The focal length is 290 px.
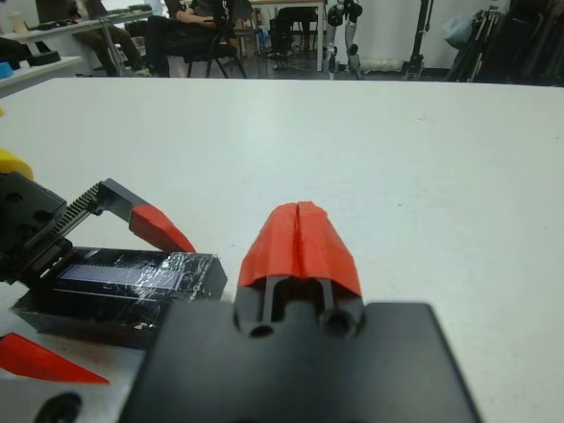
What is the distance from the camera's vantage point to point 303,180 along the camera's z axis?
0.30 metres

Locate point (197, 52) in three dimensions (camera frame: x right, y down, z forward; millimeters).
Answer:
(-751, -1417, 2722)

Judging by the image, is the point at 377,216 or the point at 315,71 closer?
the point at 377,216

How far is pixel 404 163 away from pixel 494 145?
0.12 metres

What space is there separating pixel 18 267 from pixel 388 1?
3.66 m

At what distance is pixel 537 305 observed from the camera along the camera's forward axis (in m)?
0.16

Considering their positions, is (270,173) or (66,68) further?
(66,68)

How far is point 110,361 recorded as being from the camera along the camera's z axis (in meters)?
0.16

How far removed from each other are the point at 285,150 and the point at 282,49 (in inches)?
151.17

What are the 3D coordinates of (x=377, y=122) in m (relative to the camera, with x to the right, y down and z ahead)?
(0.136, -0.127, 0.414)

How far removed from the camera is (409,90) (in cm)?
52.5

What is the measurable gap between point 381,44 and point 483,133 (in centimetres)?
329.8

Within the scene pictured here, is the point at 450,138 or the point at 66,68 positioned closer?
the point at 450,138

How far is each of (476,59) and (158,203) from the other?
9.150 feet

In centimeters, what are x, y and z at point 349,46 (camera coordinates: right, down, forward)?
(65.7, -160.0, 289.8)

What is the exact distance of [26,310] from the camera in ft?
0.52

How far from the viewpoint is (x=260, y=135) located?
0.40 m

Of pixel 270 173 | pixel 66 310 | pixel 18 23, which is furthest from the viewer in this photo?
pixel 18 23

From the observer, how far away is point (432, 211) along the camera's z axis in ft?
0.80

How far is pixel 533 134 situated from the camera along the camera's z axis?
35.2 centimetres

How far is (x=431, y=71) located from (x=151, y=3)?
318.7 cm

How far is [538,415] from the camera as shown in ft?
0.38

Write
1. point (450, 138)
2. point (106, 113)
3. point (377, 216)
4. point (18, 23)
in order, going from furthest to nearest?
point (18, 23) > point (106, 113) > point (450, 138) > point (377, 216)
